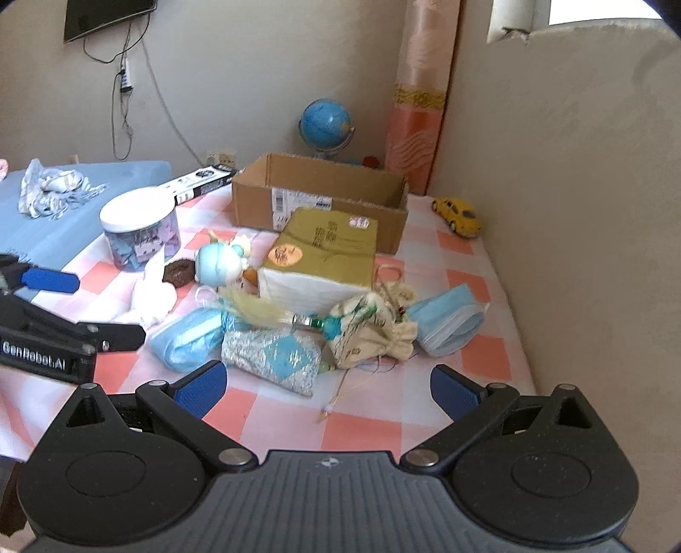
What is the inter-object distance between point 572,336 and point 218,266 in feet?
1.115

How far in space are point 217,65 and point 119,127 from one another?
689mm

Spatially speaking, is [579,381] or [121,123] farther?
[121,123]

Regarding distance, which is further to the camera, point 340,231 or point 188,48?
point 188,48

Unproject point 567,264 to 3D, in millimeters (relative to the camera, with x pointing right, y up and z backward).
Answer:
(233, 27, -245)

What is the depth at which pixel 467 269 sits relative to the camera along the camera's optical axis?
0.399 metres

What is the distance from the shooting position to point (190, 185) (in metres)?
0.492

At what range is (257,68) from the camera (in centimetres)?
109.8

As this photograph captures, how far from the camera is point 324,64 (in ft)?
3.500

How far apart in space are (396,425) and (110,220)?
354 mm

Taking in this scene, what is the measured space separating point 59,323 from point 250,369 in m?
0.146

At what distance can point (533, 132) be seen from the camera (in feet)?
1.042

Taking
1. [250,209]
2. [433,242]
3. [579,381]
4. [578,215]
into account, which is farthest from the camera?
[433,242]

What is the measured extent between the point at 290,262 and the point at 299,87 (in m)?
1.224

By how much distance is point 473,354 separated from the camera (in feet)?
0.919

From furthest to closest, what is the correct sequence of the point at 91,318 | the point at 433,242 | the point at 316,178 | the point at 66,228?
the point at 66,228 > the point at 316,178 > the point at 433,242 > the point at 91,318

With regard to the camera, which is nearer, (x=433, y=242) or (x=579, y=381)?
(x=579, y=381)

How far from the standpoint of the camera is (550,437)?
0.053 metres

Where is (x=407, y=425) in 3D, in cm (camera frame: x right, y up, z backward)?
(5.9, -10.1, -21.9)

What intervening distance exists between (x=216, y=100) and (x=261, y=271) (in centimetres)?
136.1

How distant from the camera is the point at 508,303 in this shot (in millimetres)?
355

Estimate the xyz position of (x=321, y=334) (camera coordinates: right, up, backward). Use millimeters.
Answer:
(-8, -39, -284)

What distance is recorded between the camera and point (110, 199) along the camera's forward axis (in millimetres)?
707
